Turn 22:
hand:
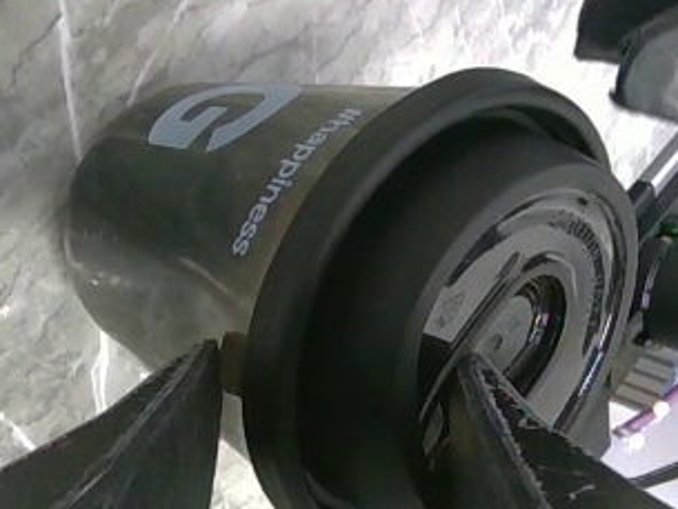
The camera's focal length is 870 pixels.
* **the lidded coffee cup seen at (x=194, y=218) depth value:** 15.6 centimeters
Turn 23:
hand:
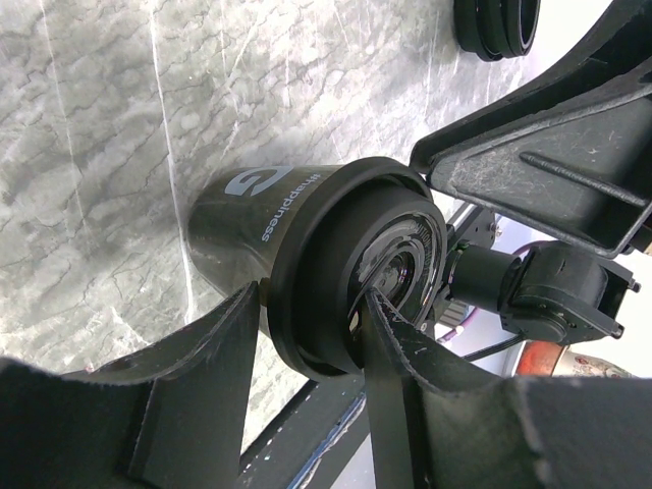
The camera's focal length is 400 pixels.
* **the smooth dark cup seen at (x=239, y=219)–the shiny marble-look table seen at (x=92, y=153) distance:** 6.6 centimeters
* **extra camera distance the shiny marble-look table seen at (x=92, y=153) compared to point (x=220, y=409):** 6.7 centimeters
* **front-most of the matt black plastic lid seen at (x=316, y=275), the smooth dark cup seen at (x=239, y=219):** The matt black plastic lid
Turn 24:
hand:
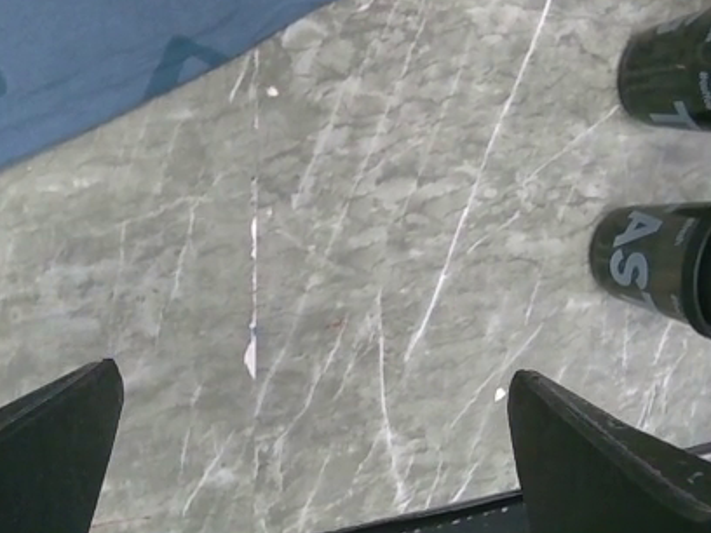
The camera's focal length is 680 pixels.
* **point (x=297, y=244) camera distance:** 37.1 centimeters
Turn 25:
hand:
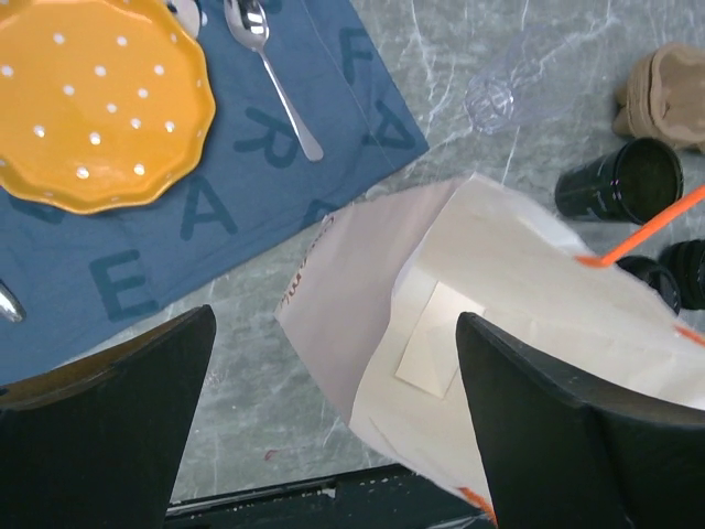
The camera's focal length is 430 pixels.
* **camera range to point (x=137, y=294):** 37.7 centimeters
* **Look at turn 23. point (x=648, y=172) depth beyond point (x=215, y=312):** 3.6 centimeters
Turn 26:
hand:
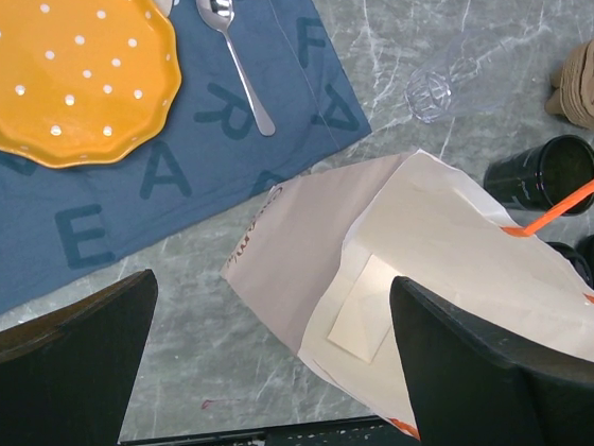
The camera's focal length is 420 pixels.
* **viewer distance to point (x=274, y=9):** 45.0 centimeters
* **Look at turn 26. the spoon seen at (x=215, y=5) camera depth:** 41.4 centimeters
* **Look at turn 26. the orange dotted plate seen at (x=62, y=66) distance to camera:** 37.7 centimeters
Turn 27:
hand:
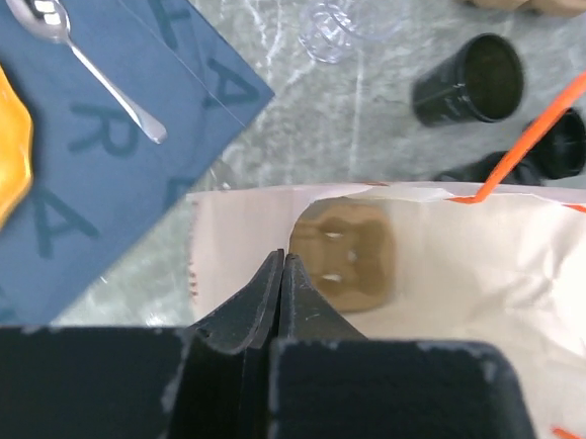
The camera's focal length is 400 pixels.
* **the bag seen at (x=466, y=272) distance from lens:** 31.9 centimeters
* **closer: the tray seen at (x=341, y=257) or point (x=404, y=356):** Point (x=404, y=356)
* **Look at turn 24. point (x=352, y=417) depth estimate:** 40.4 centimeters
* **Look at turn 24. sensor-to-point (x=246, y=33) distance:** 33.8 centimeters
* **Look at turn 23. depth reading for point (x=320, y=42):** 23.4 centimeters
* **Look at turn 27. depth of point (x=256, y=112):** 40.5 centimeters
